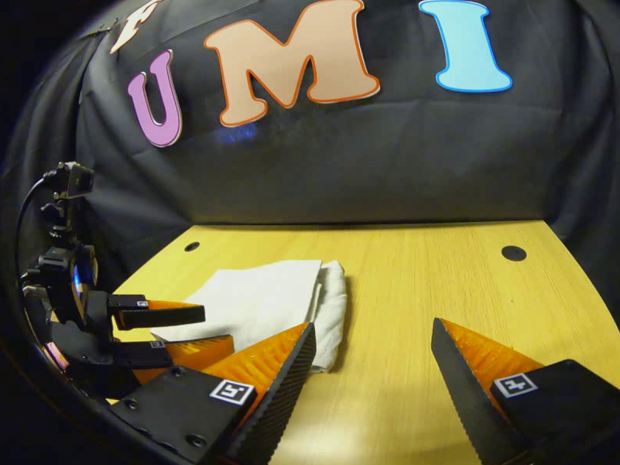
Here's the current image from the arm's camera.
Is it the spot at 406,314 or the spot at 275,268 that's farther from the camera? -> the spot at 275,268
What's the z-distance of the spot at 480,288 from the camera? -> 33.9 cm.
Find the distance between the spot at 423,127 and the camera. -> Maybe 41.9 cm.
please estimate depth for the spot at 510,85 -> It's 28.1 cm away.
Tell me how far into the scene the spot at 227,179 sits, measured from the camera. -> 66.8 cm, roughly.
